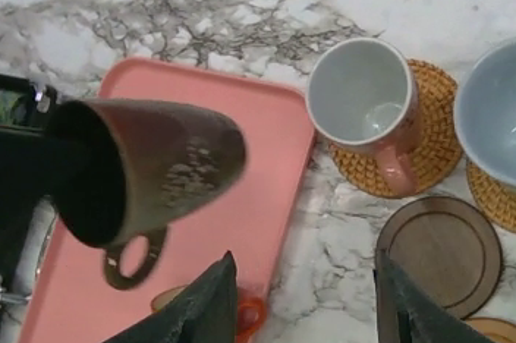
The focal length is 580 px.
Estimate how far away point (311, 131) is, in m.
0.450
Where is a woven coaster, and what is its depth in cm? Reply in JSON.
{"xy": [437, 154], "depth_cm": 41.9}
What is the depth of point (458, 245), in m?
0.403
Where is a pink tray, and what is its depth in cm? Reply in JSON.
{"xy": [76, 311], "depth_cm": 50.5}
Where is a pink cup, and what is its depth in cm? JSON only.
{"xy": [362, 100], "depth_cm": 40.6}
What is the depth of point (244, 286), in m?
0.456
